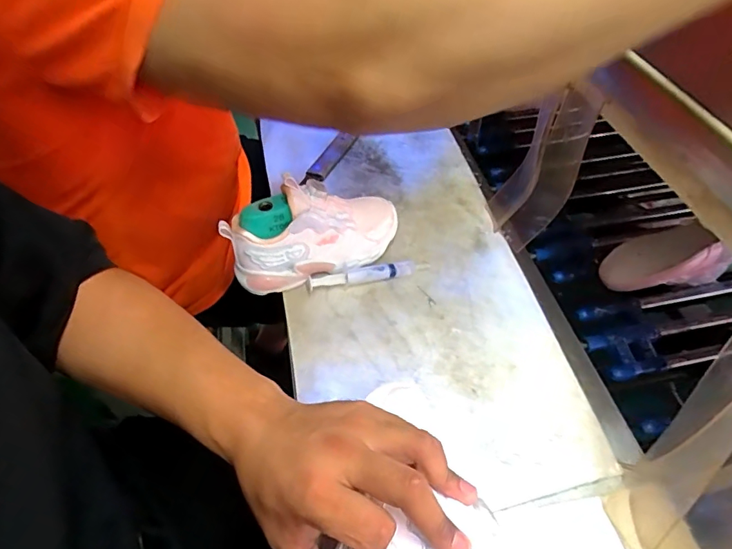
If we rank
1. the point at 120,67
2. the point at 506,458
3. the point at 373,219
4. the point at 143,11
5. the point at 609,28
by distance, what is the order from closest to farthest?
the point at 609,28, the point at 143,11, the point at 120,67, the point at 506,458, the point at 373,219

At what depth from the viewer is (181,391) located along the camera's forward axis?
34.3 centimetres

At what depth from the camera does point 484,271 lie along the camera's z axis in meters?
0.55

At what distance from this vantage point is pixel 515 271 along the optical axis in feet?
1.80

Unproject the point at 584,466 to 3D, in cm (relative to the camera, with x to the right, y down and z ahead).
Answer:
(18.8, 16.6, 40.8)

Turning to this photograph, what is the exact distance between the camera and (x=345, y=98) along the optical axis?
11.33 inches

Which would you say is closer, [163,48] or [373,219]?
[163,48]

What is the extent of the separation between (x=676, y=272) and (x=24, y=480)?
2.083 feet

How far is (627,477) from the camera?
0.40m

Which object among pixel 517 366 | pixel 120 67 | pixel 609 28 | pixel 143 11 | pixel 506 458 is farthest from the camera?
pixel 517 366

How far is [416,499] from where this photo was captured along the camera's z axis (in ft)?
0.88

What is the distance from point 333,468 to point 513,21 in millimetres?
261

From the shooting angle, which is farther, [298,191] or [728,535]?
[298,191]

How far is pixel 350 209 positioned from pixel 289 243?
0.08m

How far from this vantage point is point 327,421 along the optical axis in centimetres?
31.4

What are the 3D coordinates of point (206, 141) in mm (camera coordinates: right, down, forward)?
(-180, -150, 533)

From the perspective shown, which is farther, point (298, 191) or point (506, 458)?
point (298, 191)

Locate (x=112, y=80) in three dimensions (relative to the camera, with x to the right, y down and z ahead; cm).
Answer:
(-19.0, -14.5, 35.5)

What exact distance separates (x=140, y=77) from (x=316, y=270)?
9.91 inches

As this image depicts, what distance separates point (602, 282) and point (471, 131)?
1.104 ft

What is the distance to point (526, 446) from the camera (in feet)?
1.35

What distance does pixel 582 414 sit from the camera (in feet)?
1.43

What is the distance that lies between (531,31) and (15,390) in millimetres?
358
